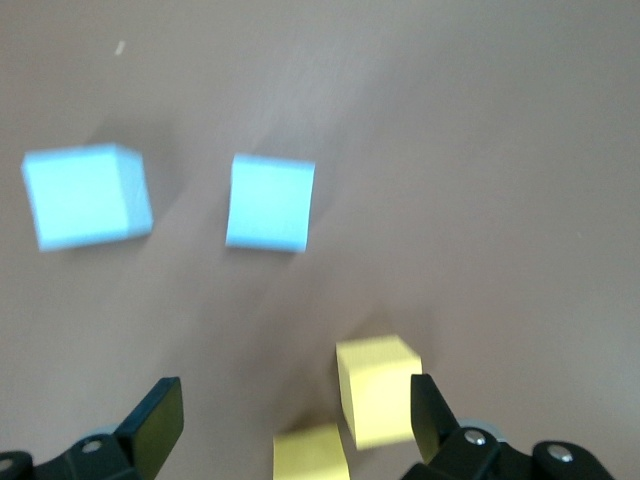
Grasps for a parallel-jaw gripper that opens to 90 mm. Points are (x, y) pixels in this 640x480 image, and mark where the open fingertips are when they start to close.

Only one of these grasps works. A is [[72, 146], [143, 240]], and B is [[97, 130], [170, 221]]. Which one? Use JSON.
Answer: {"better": "A", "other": "slips"}

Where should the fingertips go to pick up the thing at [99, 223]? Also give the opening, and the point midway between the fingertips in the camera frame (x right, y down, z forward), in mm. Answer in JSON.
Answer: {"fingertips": [[95, 144], [104, 250]], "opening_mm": 82, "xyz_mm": [-172, -34, 297]}

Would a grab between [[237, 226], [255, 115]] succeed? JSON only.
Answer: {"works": false, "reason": "finger_hits_object"}

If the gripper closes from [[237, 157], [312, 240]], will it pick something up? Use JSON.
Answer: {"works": true}

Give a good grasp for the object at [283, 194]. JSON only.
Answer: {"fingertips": [[220, 198], [319, 209]]}

